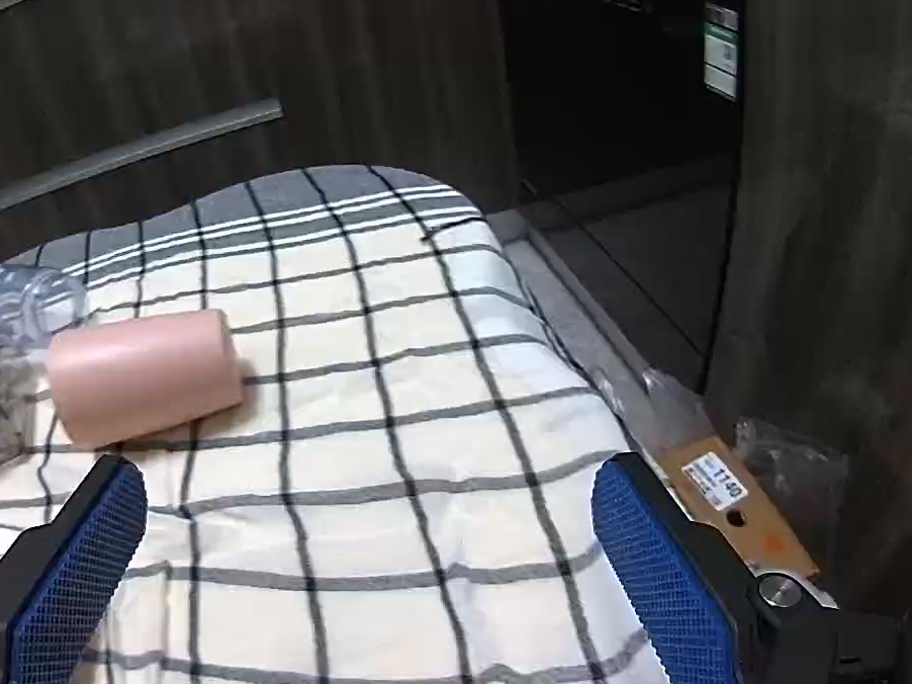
- Which vertical rule-of-thirds line is the pink cup farther from: right or left?
- Right
- Which way must the camera pan, right or left, for the pink cup to leave the frame without ever passing the middle?
- Right
